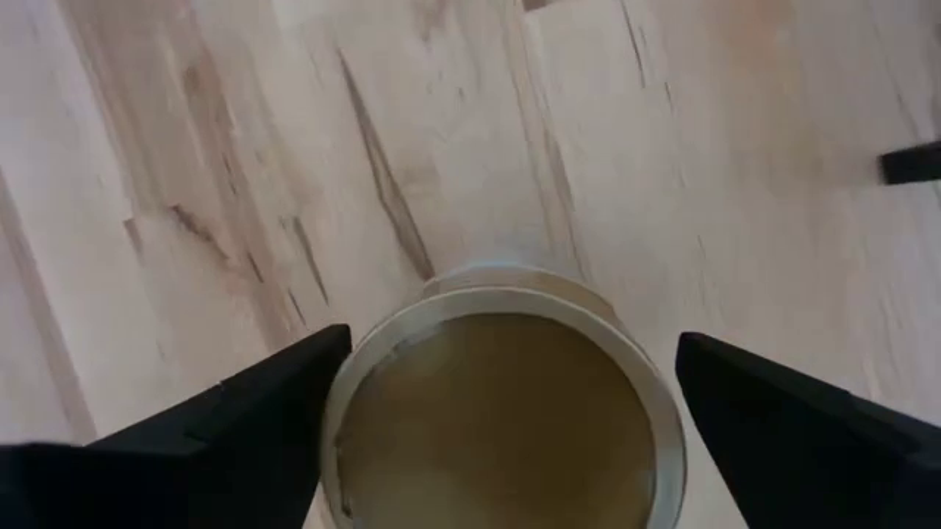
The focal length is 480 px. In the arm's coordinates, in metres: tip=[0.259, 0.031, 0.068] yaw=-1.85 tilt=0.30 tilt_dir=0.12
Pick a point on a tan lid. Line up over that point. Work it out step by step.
Tan lid: at (497, 419)
Where the gripper would land: (518, 349)
Offset right in the image ≈ -0.002 m
Offset up in the image ≈ -0.002 m
Image right, in the arm's axes = (cos(yaw), sin(yaw)) = (cos(-1.85), sin(-1.85)) = (-0.276, -0.961)
Image up, in the arm's axes = (-sin(yaw), cos(yaw)) = (0.961, -0.276)
Move = offset right * image right + offset up * image up = -0.002 * (-0.276, -0.961) + (-0.002) * (0.961, -0.276) = (-0.001, 0.002) m
New position = tip + move = (0.259, 0.031) + (-0.001, 0.002) = (0.258, 0.033) m
Distance to move = sqrt((-0.001)^2 + 0.002^2) = 0.002 m
Lined up before the move (within 0.02 m)? 0.002 < 0.02, so yes
